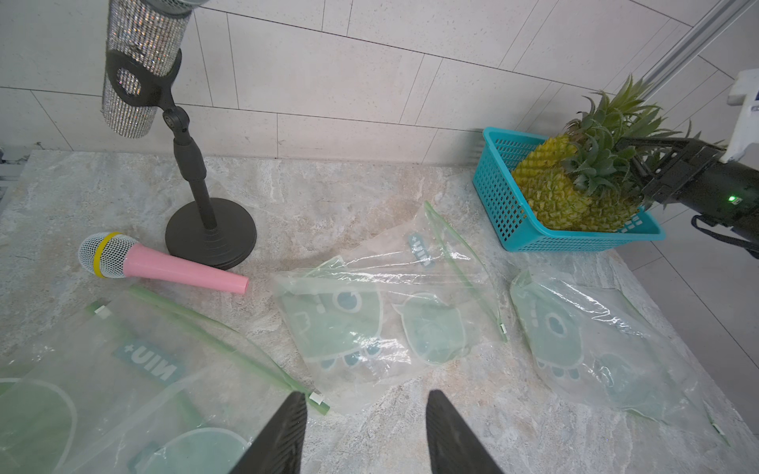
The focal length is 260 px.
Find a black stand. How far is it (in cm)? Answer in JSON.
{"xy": [212, 226], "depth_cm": 35.5}
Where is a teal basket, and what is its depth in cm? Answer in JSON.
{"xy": [523, 234], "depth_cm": 47.1}
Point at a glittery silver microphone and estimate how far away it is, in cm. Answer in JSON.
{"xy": [146, 23], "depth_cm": 17.2}
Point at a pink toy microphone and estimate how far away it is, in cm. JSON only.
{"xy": [114, 257], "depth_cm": 28.9}
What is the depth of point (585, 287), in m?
0.527
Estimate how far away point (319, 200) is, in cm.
45.8
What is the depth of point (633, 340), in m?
0.498
